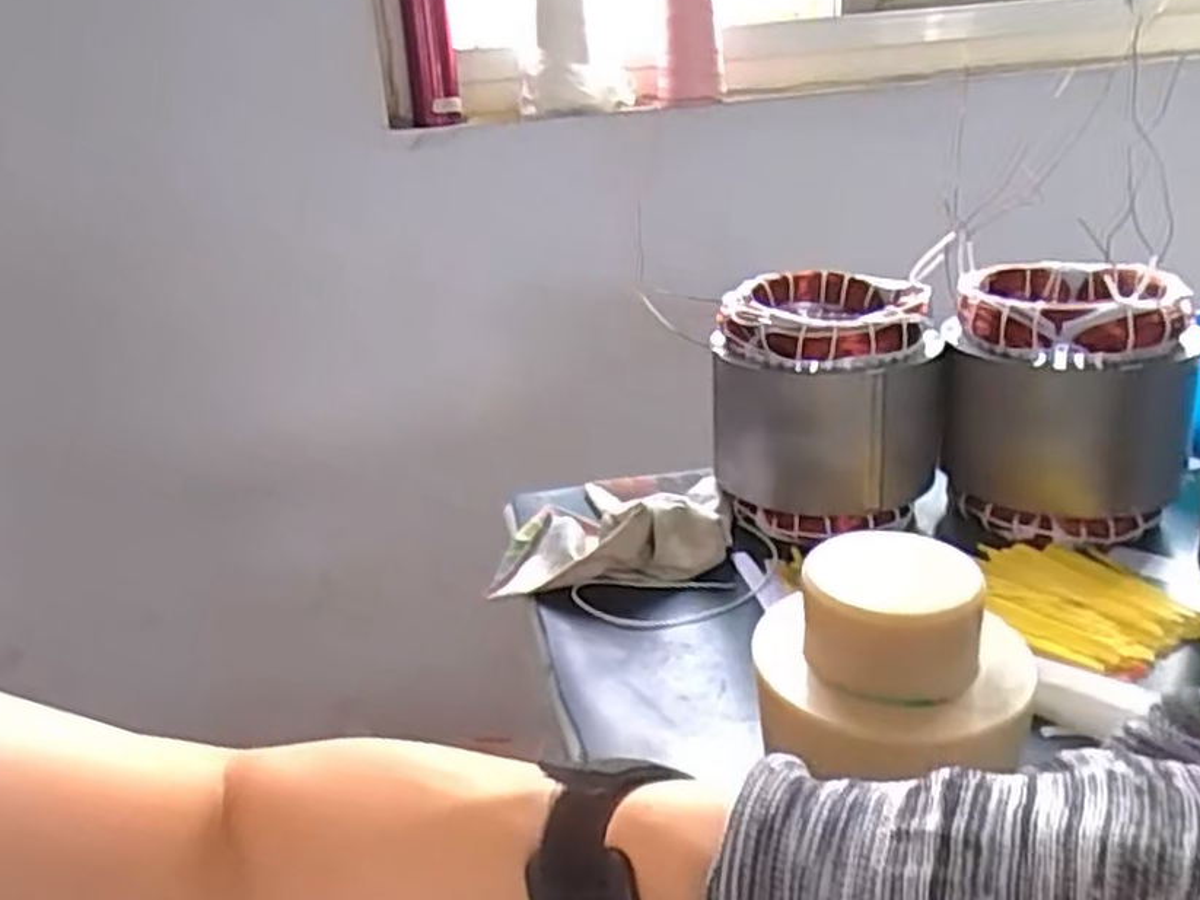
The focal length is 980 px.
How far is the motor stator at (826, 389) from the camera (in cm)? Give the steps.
Edge pixels: (820, 269), (820, 541)
Real size ≈ 19.7 cm
Apparent size = 541 - 269 = 272 px
Distance = focal length × real size / apparent size = 980 × 19.7 / 272 = 71.0 cm
